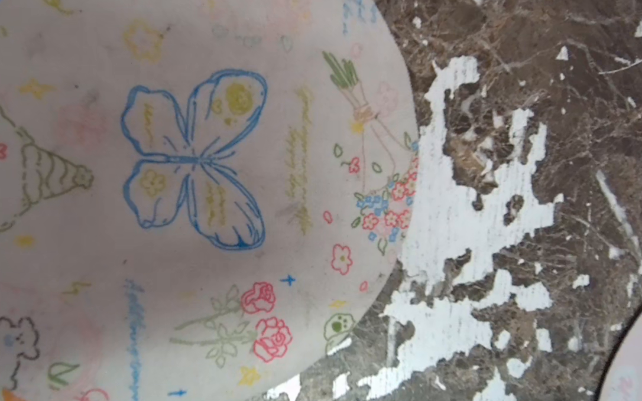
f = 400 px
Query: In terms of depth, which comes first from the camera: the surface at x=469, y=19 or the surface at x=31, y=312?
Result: I'd say the surface at x=31, y=312.
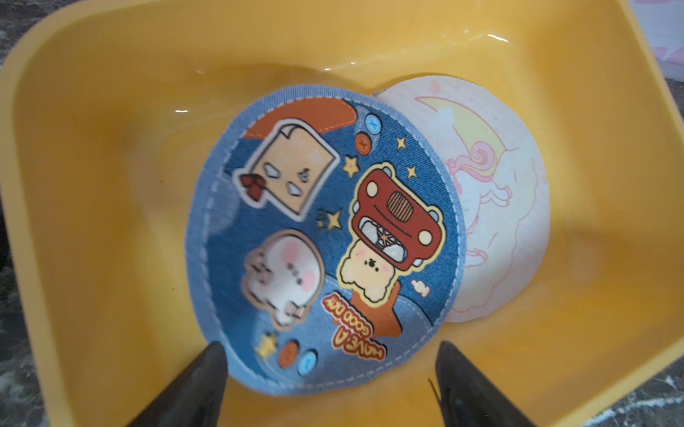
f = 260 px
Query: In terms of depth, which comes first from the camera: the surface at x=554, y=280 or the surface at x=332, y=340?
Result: I'd say the surface at x=332, y=340.
